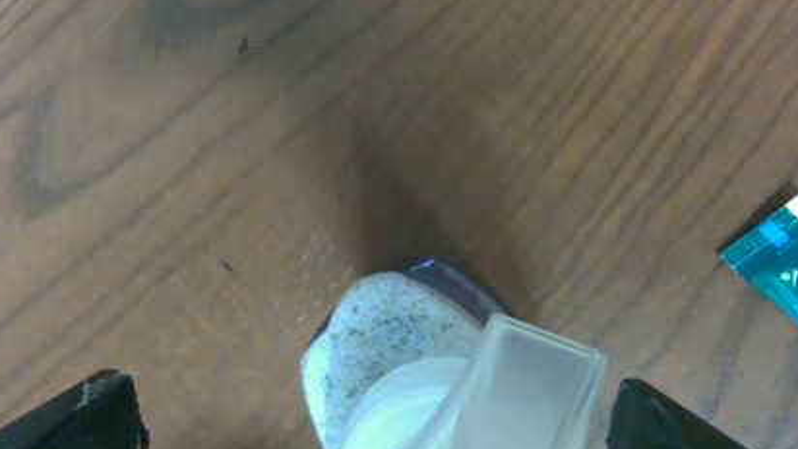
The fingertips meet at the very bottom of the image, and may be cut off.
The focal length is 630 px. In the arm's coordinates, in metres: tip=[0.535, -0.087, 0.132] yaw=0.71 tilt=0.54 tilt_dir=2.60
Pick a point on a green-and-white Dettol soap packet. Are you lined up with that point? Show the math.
Green-and-white Dettol soap packet: at (795, 258)
Going straight down, the gripper lands at: (382, 402)
Offset right in the image ≈ 0.118 m
Offset up in the image ≈ 0.025 m
Image right, in the arm's axes = (cos(yaw), sin(yaw)) = (cos(0.71), sin(0.71)) = (0.758, 0.652)
Image up, in the arm's axes = (-sin(yaw), cos(yaw)) = (-0.652, 0.758)
Move = offset right · image right + offset up · image up = 0.118 · (0.758, 0.652) + 0.025 · (-0.652, 0.758) = (0.073, 0.096) m
Target = tip + move = (0.535, -0.087) + (0.073, 0.096) = (0.608, 0.009) m
Length of the move = √(0.073² + 0.096²) = 0.121 m
Lined up (within 0.02 m)? 0.121 ≥ 0.02, so no
